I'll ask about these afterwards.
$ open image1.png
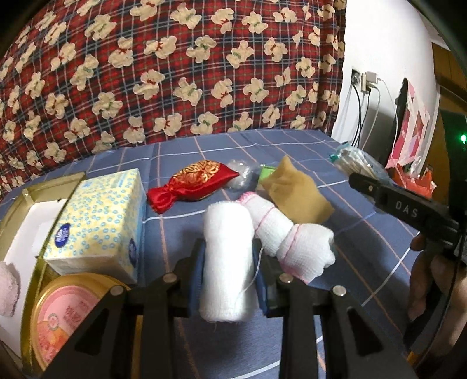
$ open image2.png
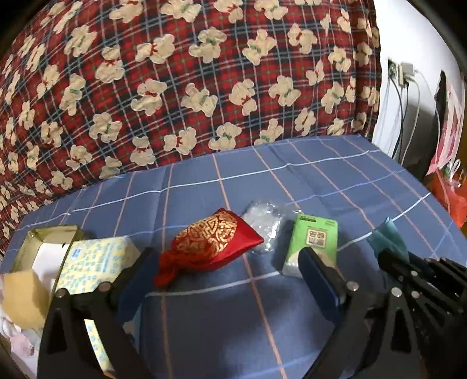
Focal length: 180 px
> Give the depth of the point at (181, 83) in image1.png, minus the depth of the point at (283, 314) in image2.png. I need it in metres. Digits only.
0.220
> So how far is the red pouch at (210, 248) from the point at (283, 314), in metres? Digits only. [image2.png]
0.092
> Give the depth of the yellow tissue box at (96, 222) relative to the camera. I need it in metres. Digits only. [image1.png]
0.124
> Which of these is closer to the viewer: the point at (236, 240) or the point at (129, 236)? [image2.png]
point at (236, 240)
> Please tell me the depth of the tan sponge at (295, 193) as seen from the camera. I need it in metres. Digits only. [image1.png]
0.145
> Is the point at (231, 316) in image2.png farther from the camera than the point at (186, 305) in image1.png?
yep
